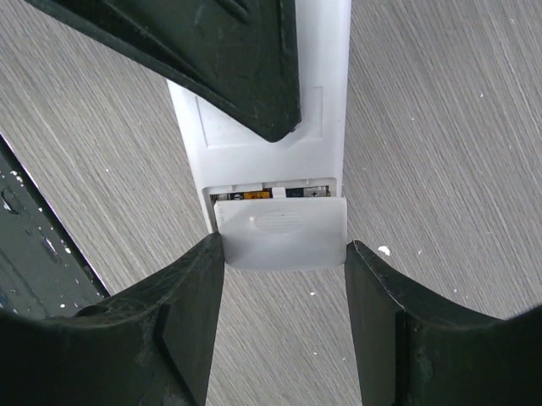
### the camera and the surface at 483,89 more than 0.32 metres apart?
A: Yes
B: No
B

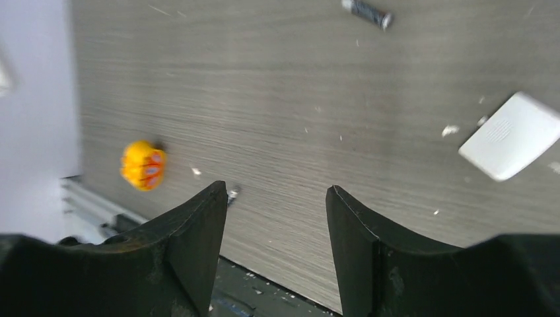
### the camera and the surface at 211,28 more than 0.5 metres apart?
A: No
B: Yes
A

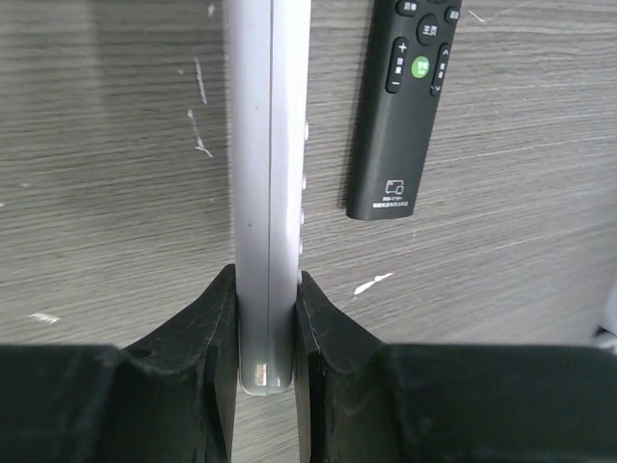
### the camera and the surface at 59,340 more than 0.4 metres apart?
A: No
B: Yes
A

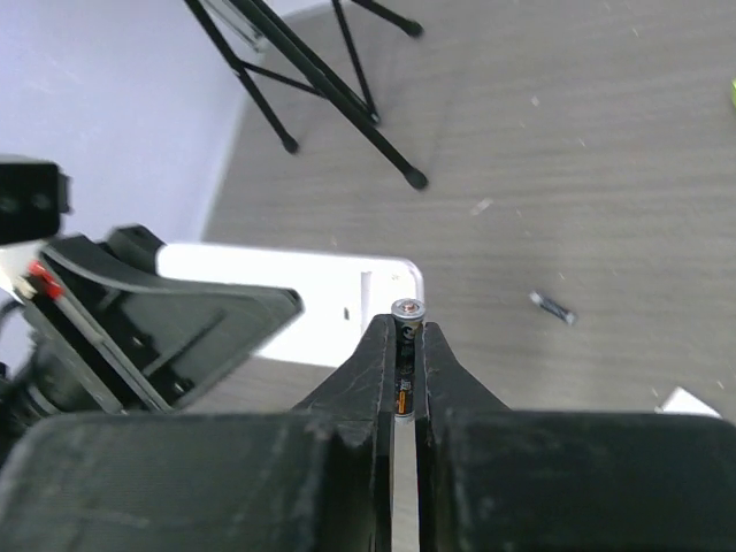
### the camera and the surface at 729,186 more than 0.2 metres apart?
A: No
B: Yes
B

